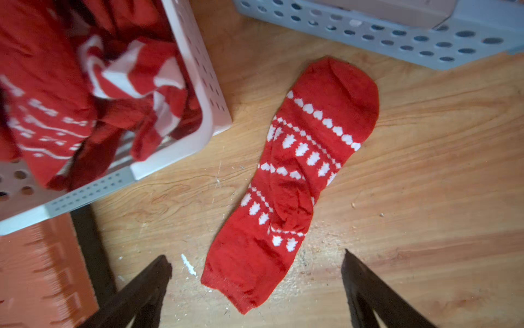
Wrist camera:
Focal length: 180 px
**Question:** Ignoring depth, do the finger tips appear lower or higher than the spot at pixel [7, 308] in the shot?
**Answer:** higher

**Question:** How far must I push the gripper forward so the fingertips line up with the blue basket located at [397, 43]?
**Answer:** about 9.9 centimeters

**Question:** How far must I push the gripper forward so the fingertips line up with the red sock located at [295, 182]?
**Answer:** about 8.4 centimeters

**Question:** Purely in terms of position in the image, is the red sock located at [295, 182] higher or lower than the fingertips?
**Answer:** higher

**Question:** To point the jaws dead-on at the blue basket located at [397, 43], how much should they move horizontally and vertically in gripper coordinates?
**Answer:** right by 10.6 centimeters / up by 10.0 centimeters

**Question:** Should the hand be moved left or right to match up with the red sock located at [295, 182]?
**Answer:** right

